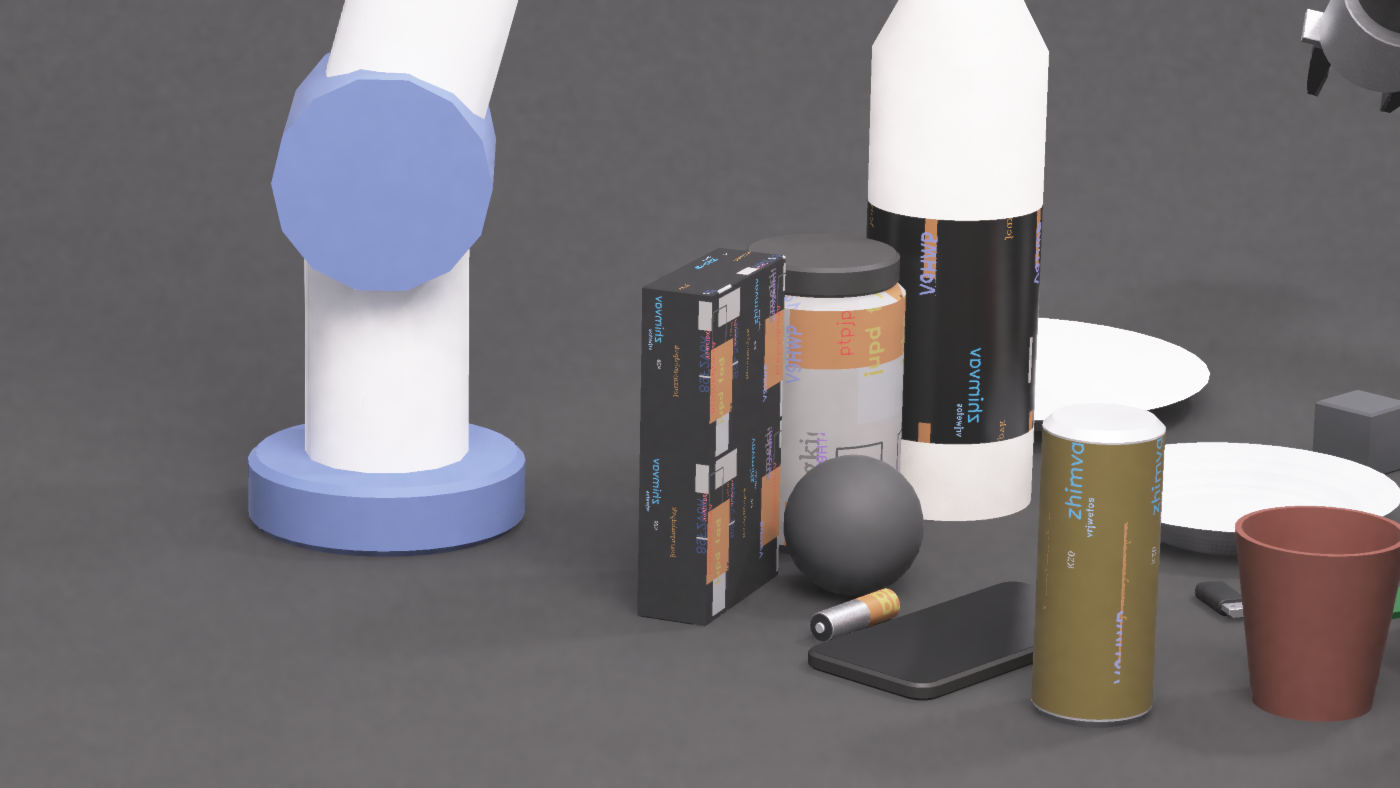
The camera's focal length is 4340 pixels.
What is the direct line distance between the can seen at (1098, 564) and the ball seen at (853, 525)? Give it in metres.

0.19 meters

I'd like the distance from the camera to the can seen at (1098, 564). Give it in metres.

1.86 meters

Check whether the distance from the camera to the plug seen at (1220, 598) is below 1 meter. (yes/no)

no

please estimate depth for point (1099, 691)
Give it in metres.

1.88 meters

